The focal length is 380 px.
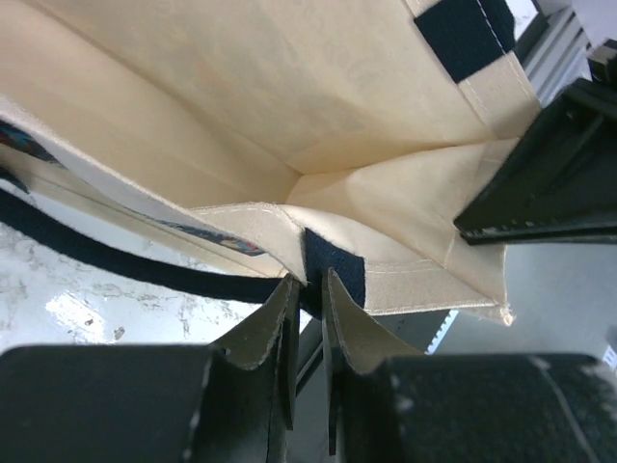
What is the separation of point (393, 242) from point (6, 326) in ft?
0.969

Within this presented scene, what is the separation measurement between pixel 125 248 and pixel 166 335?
3.31 inches

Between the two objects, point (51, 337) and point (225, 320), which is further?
point (225, 320)

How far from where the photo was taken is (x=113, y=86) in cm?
28.0

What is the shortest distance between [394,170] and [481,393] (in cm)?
21.0

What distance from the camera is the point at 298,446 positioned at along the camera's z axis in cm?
39.0

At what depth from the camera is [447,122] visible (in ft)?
0.695

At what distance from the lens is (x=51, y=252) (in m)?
0.295

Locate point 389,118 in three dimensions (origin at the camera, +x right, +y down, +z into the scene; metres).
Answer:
(0.046, -0.069, 0.227)

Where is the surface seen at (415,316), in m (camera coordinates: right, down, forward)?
(0.123, 0.102, 0.456)

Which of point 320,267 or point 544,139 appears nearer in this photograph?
point 320,267

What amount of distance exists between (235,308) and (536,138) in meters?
0.283

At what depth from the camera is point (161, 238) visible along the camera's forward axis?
0.327m

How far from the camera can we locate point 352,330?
8.7 cm

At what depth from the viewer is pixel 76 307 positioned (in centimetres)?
30.3

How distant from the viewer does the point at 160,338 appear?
33.1cm

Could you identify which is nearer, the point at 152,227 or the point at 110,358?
the point at 110,358
